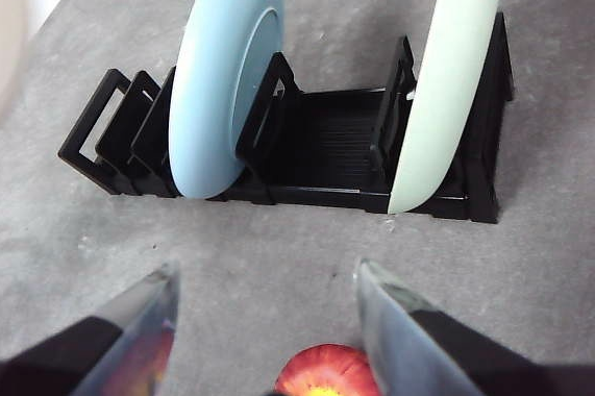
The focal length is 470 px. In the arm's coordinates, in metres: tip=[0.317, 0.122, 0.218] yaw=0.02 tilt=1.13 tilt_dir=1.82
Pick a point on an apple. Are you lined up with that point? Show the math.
Apple: pixel (333, 392)
Where the gripper would land if lowered vertically: below the picture
Offset right in the picture ≈ -0.027 m
Offset up in the picture ≈ 0.010 m
Picture right, in the arm's axes = (cos(yaw), sin(yaw)) = (cos(0.02), sin(0.02)) = (1.000, 0.020)
Picture up, in the arm's axes = (-sin(yaw), cos(yaw)) = (-0.020, 1.000)
Move = offset right × picture right + offset up × picture up = -0.027 × (1.000, 0.020) + 0.010 × (-0.020, 1.000) = (-0.027, 0.009) m
New position = tip + move = (0.317, 0.122) + (-0.027, 0.009) = (0.290, 0.131) m
Length of the move = √((-0.027)² + 0.009²) = 0.028 m
Lined up (within 0.02 m)? 0.028 ≥ 0.02, so no
